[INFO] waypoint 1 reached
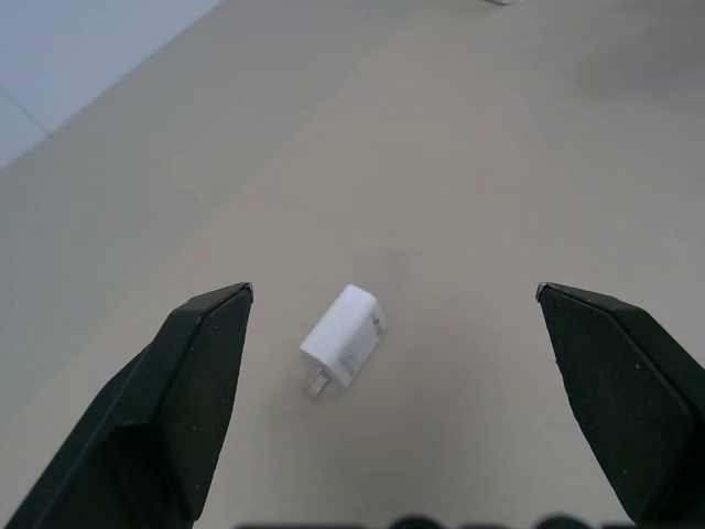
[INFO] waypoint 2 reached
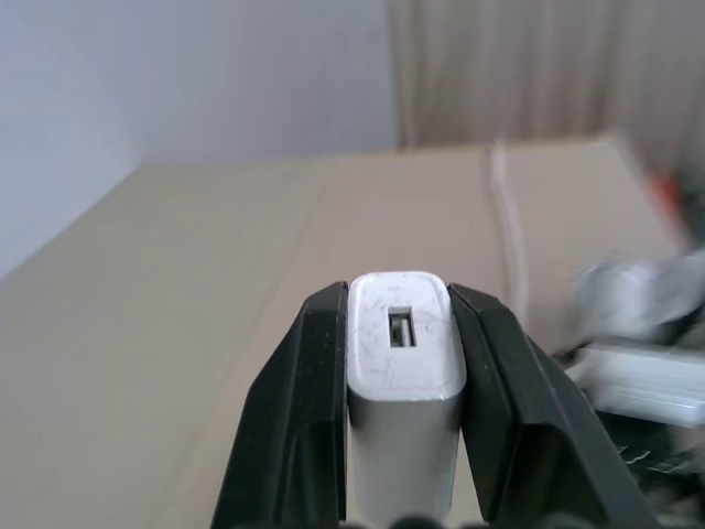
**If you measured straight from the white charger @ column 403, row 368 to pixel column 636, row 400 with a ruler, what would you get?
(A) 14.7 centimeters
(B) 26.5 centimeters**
A

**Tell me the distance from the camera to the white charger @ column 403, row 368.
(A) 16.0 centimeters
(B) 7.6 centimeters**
B

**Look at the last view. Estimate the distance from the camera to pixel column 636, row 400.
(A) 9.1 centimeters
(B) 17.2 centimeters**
B

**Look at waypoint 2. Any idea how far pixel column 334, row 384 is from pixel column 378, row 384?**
1.3 centimeters.

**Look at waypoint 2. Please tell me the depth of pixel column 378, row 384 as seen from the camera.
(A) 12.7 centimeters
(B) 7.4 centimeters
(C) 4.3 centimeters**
B

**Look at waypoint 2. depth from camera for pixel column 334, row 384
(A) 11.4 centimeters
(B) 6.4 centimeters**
B

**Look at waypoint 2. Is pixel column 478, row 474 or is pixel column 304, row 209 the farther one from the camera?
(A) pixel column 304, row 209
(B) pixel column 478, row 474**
A

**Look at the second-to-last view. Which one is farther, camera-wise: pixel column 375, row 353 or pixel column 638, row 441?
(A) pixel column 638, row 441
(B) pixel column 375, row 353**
B

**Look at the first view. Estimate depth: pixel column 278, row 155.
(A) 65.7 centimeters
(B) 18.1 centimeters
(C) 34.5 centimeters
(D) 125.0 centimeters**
C

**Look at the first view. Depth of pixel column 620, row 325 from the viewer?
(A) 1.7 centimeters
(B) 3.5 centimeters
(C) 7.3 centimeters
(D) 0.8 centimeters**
C

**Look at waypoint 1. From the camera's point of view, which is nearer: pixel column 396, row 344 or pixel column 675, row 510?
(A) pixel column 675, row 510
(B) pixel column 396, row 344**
A

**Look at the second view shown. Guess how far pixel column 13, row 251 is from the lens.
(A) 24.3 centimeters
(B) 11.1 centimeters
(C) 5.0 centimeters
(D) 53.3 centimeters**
D

